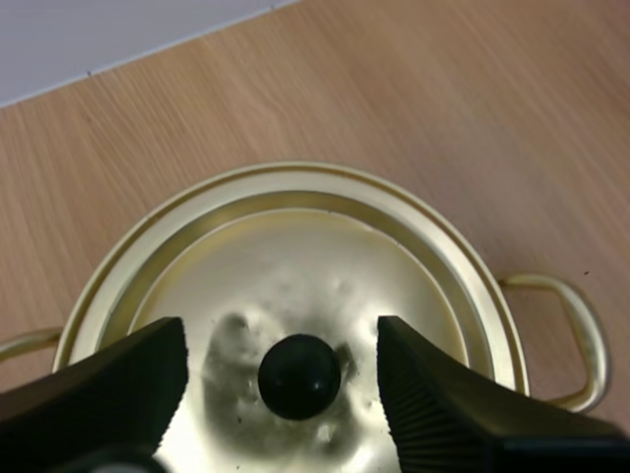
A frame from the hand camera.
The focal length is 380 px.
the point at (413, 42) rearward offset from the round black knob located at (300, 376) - 16.7 cm.
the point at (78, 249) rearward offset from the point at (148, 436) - 12.4 cm.
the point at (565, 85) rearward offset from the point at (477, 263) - 12.1 cm.
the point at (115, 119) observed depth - 25.1 cm.
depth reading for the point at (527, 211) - 24.4 cm.
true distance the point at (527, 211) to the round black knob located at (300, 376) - 19.8 cm.
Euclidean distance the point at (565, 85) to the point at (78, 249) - 34.6 cm.
